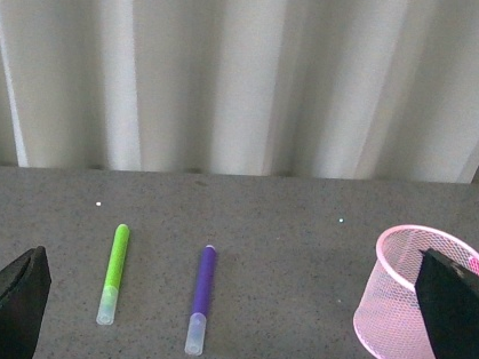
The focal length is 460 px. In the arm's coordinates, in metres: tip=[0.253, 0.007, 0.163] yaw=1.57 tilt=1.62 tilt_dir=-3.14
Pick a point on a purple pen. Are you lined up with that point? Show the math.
Purple pen: pixel (199, 297)
Where the gripper would land if it went straight down: below the image
Gap right in the image ~ 0.011 m
Gap up in the image ~ 0.262 m
Image right, in the arm's axes = (cos(yaw), sin(yaw)) = (cos(1.57), sin(1.57)) = (0.001, 1.000)
Image up, in the arm's axes = (-sin(yaw), cos(yaw)) = (-1.000, 0.001)
Move = gap right * image right + gap up * image up = 0.011 * (0.001, 1.000) + 0.262 * (-1.000, 0.001) = (-0.262, 0.011) m
Target = tip + move = (0.253, 0.007) + (-0.262, 0.011) = (-0.009, 0.018) m
Distance to move = sqrt((-0.262)**2 + 0.011**2) = 0.262 m
Lined up (within 0.02 m)? 0.262 >= 0.02, so no
